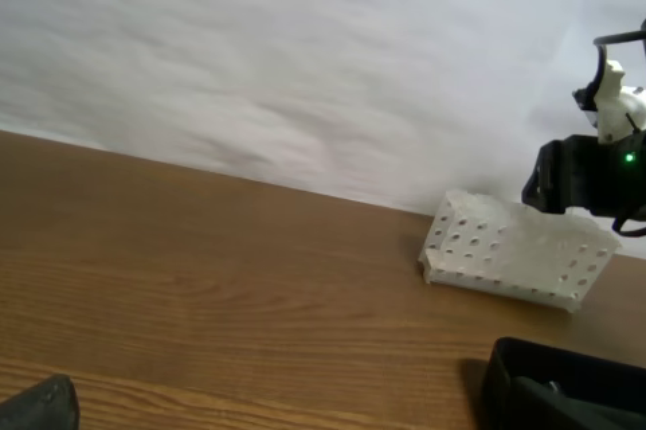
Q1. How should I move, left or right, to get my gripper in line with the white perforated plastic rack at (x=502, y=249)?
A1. right

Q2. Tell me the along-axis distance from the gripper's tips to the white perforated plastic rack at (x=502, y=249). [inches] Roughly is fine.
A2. 14

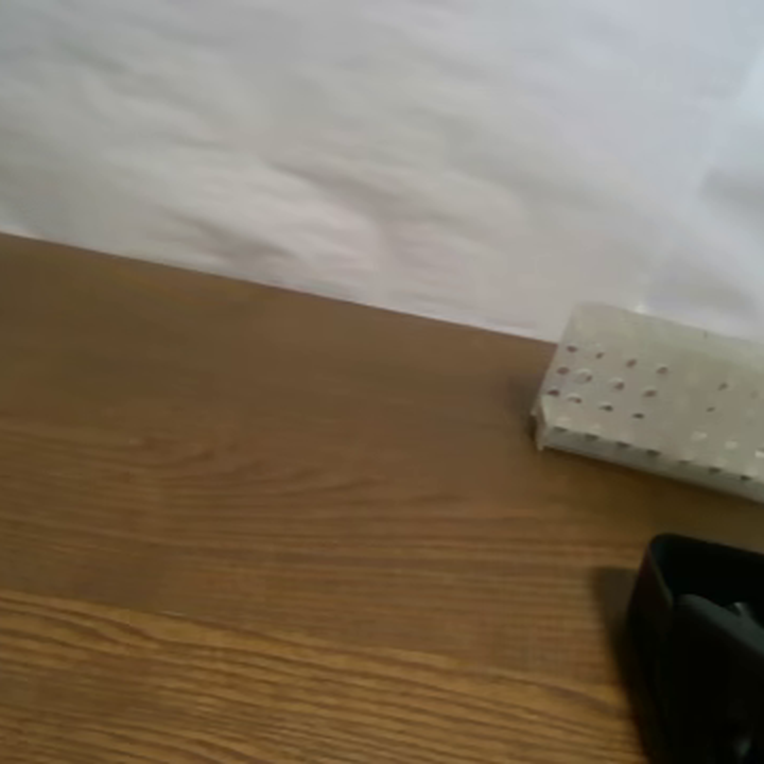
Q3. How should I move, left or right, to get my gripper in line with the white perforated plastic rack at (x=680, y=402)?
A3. right

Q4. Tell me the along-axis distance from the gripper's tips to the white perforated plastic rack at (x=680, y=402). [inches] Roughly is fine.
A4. 14

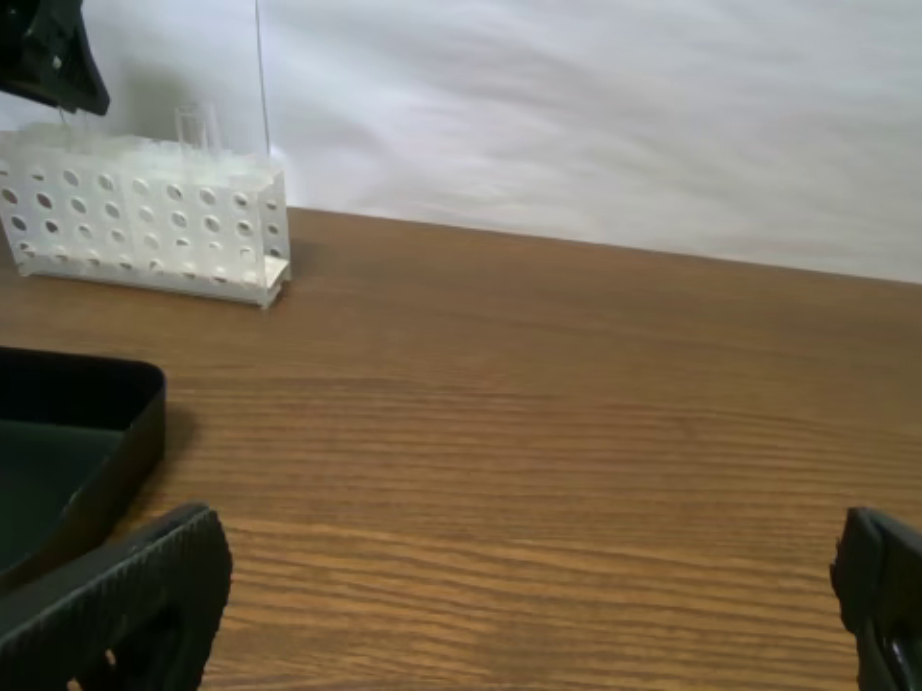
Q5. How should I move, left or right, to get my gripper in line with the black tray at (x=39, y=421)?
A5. left

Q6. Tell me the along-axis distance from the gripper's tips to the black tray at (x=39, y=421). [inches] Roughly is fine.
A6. 8

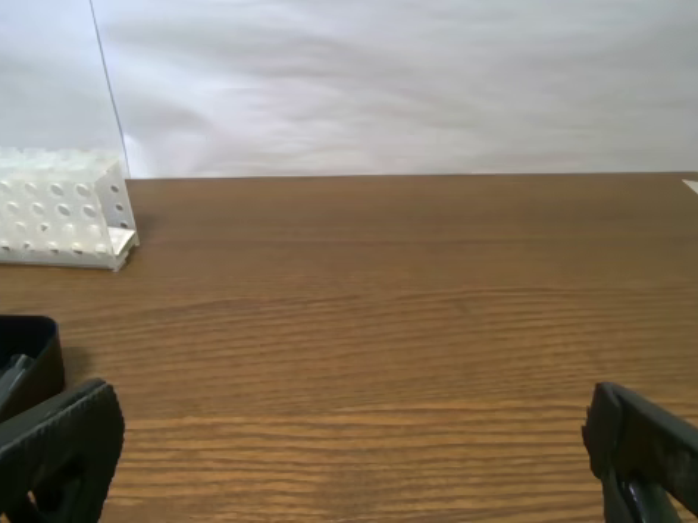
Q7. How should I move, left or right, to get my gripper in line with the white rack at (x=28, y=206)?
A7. left

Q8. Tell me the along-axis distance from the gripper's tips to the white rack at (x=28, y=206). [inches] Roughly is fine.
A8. 12

